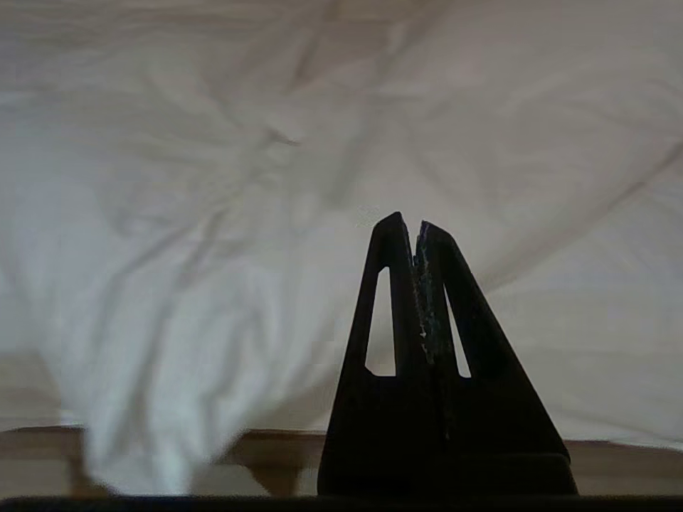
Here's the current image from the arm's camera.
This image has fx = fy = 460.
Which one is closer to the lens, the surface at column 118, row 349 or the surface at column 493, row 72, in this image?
surface at column 118, row 349
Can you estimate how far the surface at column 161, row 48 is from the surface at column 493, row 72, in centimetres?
41.4
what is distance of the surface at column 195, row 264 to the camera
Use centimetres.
39.5
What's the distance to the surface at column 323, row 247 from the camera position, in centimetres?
36.1
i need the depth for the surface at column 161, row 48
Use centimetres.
60.4
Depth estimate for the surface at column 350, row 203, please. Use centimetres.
36.8
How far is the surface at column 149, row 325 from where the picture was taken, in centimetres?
36.1
